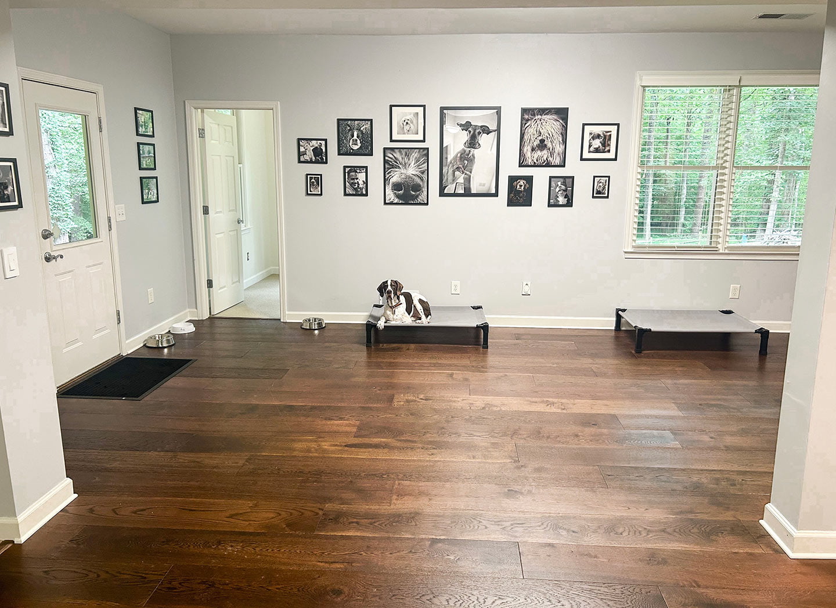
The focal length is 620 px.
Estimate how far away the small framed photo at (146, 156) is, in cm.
535.2
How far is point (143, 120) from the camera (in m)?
5.28
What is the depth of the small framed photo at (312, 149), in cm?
583.2
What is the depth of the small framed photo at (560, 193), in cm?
575.4
